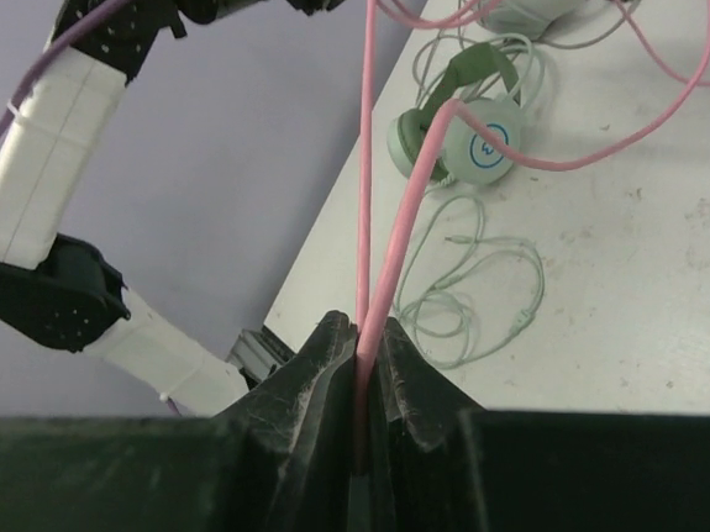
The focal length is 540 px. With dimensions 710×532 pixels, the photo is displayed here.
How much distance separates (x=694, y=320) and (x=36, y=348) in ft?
2.714

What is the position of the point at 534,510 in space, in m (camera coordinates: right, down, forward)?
(0.010, 0.014, 0.030)

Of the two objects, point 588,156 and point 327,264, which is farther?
point 327,264

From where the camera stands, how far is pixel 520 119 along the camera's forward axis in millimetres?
618

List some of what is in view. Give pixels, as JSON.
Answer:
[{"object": "pink cable", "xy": [395, 231]}]

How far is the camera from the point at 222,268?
907 millimetres

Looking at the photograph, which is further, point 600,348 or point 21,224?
point 600,348

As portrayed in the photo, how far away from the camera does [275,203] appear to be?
92.0cm

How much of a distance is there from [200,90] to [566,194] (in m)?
0.546

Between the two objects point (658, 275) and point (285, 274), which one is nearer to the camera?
point (658, 275)

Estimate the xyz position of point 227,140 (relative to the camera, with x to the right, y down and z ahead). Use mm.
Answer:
(-199, -198, 845)

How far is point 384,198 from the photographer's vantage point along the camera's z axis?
809 mm

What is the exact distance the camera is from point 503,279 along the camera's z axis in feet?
1.960

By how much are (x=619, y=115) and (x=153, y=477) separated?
63.2cm

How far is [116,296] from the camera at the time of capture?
0.506m

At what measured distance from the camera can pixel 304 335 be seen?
0.835 m

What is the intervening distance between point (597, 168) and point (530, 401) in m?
0.255

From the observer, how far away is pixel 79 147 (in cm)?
40.7
